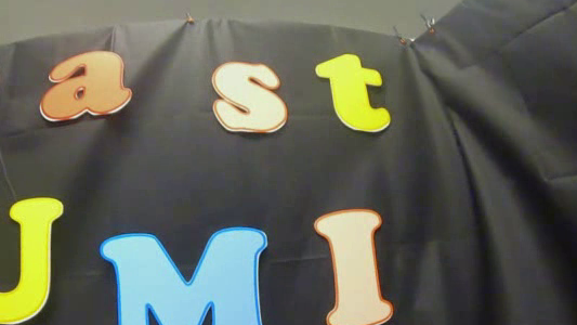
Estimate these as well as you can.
- What is the depth value of the point at (256, 245)?
(A) 70.4 cm
(B) 151.2 cm
(C) 48.0 cm
(D) 103.2 cm
- (A) 70.4 cm
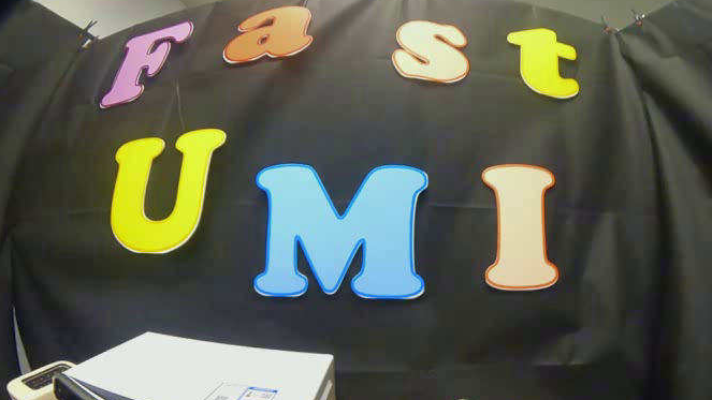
- What is the depth value of the point at (619, 278)?
(A) 58.8 cm
(B) 86.5 cm
- (A) 58.8 cm
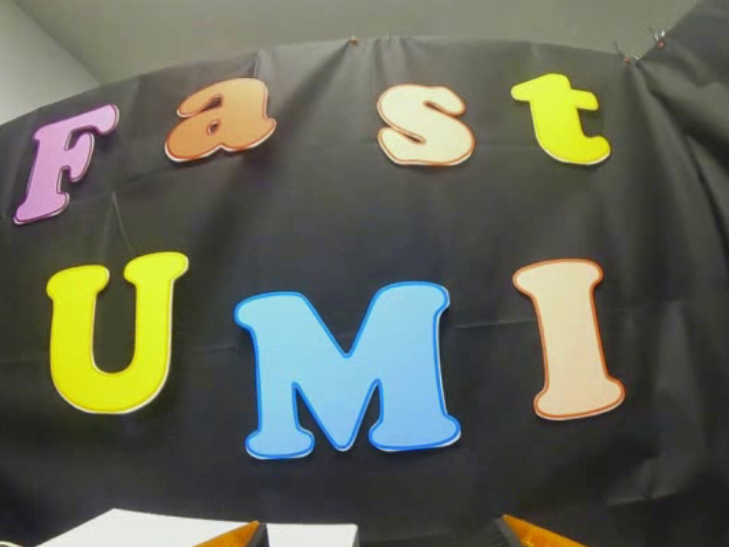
- What is the depth value of the point at (80, 348)?
(A) 66.5 cm
(B) 319.9 cm
(C) 112.3 cm
(D) 189.5 cm
- (A) 66.5 cm
